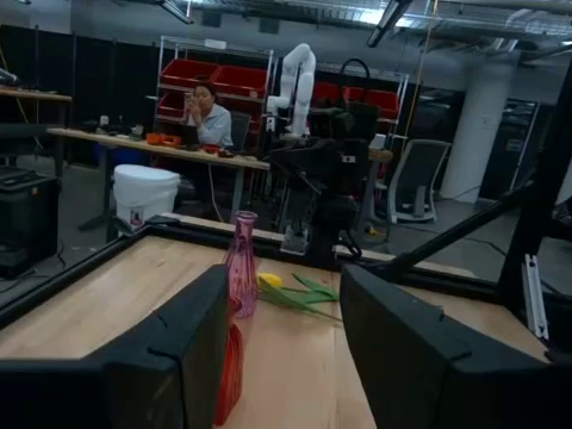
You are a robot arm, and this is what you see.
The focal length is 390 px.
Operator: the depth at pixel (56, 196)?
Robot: 93.2 in
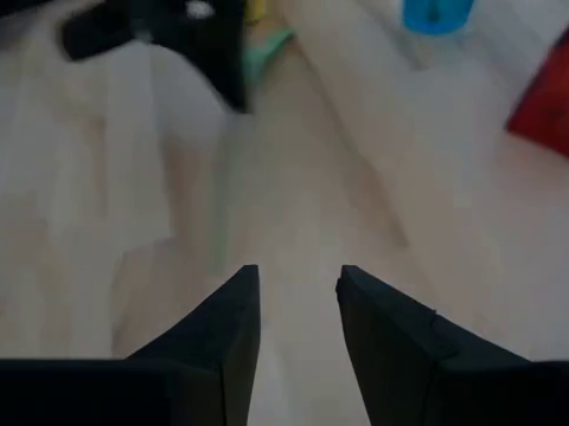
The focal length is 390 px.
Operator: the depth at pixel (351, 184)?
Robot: 10.1 in
